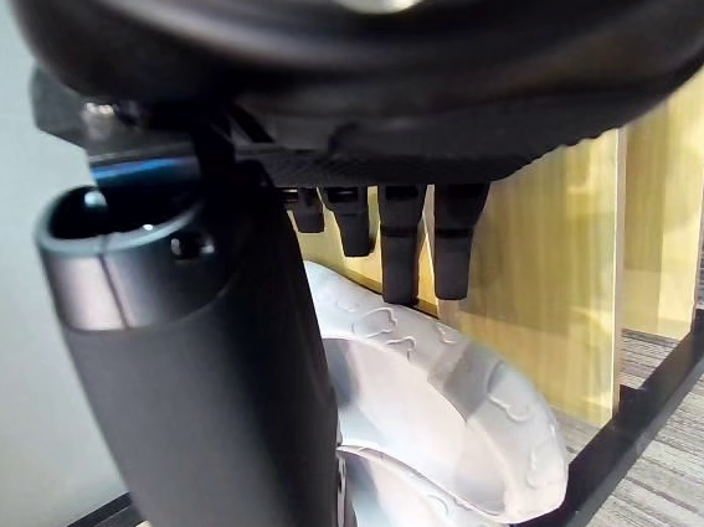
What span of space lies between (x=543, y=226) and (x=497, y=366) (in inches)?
2.61

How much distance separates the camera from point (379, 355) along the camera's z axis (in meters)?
0.116

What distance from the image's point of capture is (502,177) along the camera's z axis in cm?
7.3

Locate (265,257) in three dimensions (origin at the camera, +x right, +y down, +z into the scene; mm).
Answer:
(-14, -1, 59)

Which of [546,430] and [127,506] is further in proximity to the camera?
[127,506]

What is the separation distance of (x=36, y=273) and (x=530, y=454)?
0.301m

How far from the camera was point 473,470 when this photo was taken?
110 millimetres

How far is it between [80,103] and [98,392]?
0.040 meters

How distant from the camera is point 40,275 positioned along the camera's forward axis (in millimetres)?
249

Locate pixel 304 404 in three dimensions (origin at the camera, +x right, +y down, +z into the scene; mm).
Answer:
(-9, 26, 67)

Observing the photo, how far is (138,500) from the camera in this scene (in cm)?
6.3

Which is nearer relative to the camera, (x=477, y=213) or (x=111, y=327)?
(x=111, y=327)

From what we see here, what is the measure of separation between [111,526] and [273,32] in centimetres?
39.1

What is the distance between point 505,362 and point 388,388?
37 millimetres

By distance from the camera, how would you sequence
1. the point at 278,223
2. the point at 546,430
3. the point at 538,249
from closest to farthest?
the point at 278,223, the point at 546,430, the point at 538,249

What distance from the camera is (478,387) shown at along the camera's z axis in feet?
0.348

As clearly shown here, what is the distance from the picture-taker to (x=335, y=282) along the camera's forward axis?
0.143m

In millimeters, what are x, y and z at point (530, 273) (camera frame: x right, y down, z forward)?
(74, 4, 154)

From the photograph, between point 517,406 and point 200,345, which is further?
point 517,406

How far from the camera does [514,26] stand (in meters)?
0.045

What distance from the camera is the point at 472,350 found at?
11.2 cm

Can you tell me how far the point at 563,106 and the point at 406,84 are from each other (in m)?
0.022

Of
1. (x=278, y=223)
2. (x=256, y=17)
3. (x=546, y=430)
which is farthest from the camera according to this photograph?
(x=546, y=430)
